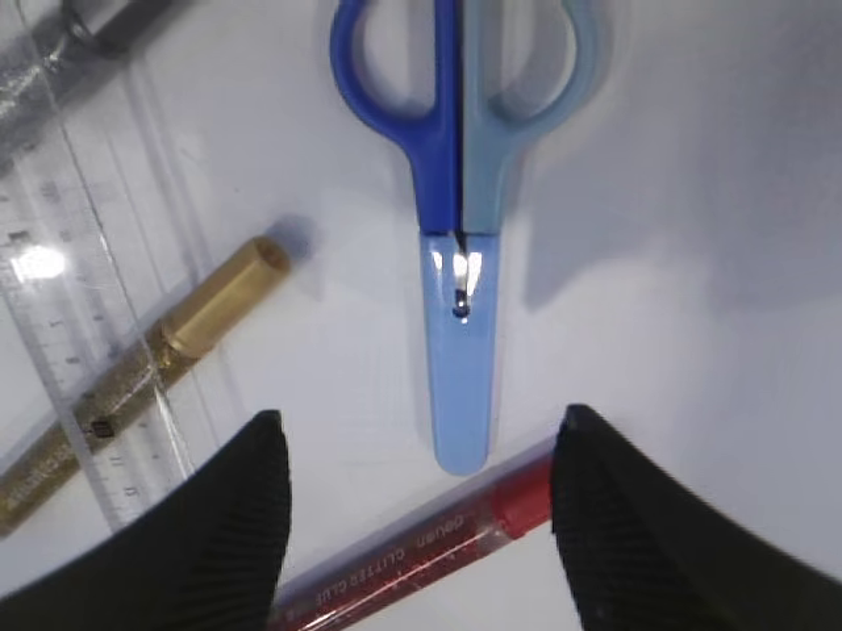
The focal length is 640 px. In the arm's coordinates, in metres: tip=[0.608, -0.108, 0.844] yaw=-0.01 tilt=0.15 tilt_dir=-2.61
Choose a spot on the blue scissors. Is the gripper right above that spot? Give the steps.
Blue scissors: at (461, 147)
Spot straight below the gripper: (435, 320)
Error right in the picture ≈ 0.005 m
Error up in the picture ≈ 0.041 m
Picture right, in the arm's axes = (cos(yaw), sin(yaw)) = (cos(-0.01), sin(-0.01)) = (1.000, -0.010)
Picture up, in the arm's axes = (-sin(yaw), cos(yaw)) = (0.010, 1.000)
Move = error right × picture right + error up × picture up = 0.005 × (1.000, -0.010) + 0.041 × (0.010, 1.000) = (0.005, 0.041) m
New position = tip + move = (0.608, -0.108) + (0.005, 0.041) = (0.613, -0.067) m
Distance to move = √(0.005² + 0.041²) = 0.041 m
Lined up (within 0.02 m)? 0.041 ≥ 0.02, so no
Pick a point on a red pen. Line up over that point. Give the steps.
Red pen: at (483, 522)
Spot straight below the gripper: (435, 320)
Error right in the picture ≈ 0.016 m
Error up in the picture ≈ -0.056 m
Picture right, in the arm's axes = (cos(yaw), sin(yaw)) = (cos(-0.01), sin(-0.01)) = (1.000, -0.010)
Picture up, in the arm's axes = (-sin(yaw), cos(yaw)) = (0.010, 1.000)
Move = error right × picture right + error up × picture up = 0.016 × (1.000, -0.010) + (-0.056) × (0.010, 1.000) = (0.015, -0.056) m
New position = tip + move = (0.608, -0.108) + (0.015, -0.056) = (0.623, -0.164) m
Distance to move = √(0.015² + (-0.056)²) = 0.058 m
Lined up to begin with (within 0.02 m)? 0.058 ≥ 0.02, so no
